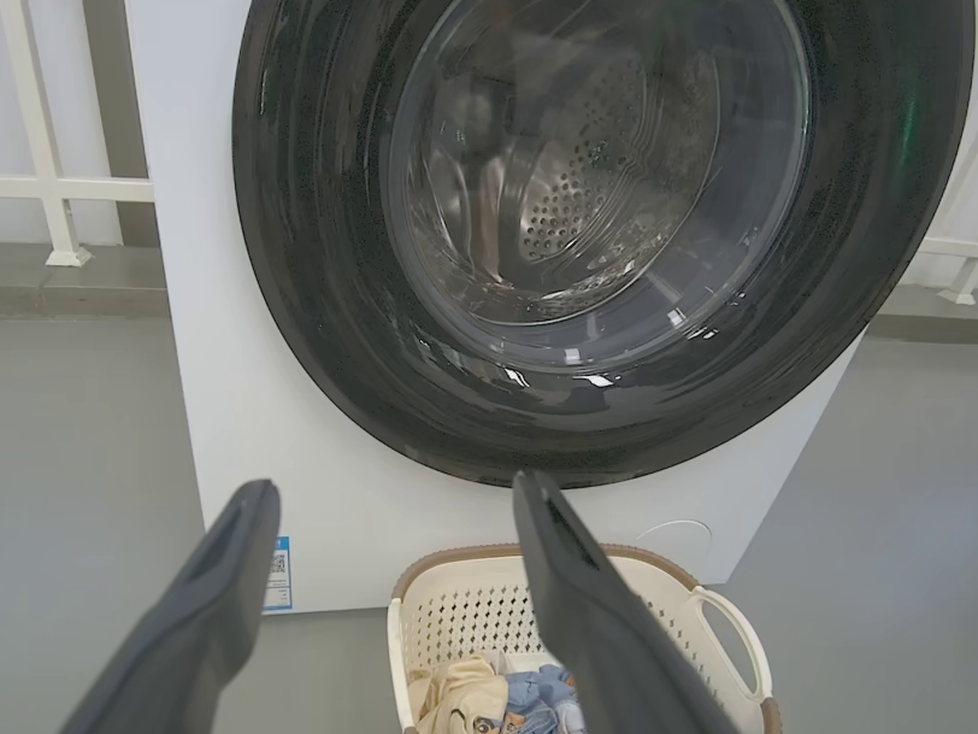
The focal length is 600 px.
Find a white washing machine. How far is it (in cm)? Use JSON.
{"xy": [551, 187], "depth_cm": 44.8}
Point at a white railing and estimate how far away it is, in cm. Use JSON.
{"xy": [47, 185], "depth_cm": 107.9}
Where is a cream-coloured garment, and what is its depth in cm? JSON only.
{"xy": [459, 691], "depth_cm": 48.6}
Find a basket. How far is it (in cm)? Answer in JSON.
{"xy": [459, 612], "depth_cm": 56.0}
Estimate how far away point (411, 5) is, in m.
0.331
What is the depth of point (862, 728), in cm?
55.8
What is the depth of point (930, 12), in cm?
33.7
